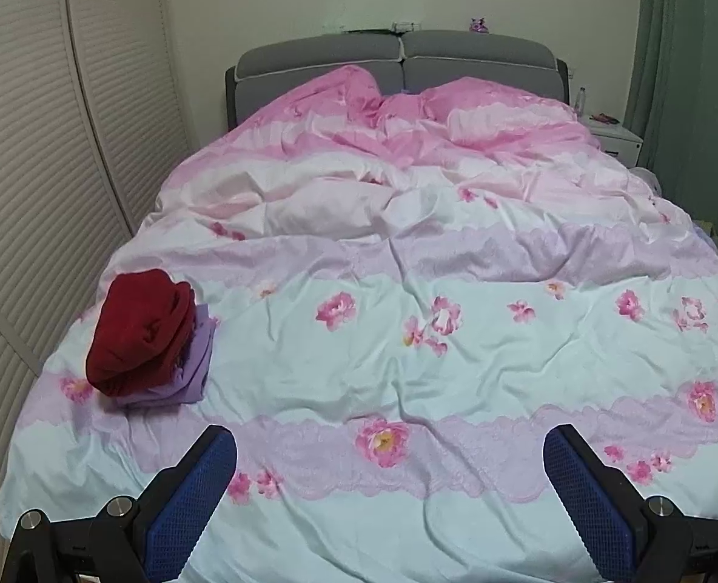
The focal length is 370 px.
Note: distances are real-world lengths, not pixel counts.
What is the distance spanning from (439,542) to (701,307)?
0.727m

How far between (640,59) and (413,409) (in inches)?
104.36

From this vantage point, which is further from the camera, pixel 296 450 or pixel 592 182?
pixel 592 182

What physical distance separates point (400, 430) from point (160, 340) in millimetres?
359

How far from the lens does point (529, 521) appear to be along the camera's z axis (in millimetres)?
344

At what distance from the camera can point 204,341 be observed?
22.64 inches

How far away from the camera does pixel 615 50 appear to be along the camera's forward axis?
1.606 meters

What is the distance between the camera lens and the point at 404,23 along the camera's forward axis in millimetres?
1757

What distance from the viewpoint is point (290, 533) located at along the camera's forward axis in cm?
36.7

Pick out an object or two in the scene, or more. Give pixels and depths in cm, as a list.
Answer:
- grey padded headboard (393, 59): 171.3 cm
- folded lilac garment (193, 367): 53.6 cm
- rumpled floral duvet (393, 359): 54.4 cm
- folded dark red garment (142, 331): 44.5 cm

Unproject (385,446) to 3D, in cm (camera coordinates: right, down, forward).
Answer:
(3.3, 20.7, 46.3)

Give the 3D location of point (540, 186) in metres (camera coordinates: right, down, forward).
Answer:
(0.421, -0.255, 0.777)

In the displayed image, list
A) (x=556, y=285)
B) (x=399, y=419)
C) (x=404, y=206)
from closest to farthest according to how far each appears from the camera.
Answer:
(x=399, y=419), (x=556, y=285), (x=404, y=206)

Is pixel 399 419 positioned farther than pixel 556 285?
No

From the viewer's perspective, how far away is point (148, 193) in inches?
69.63

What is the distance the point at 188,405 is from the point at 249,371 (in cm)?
11.9

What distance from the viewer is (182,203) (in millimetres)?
879

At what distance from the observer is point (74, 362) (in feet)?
1.730
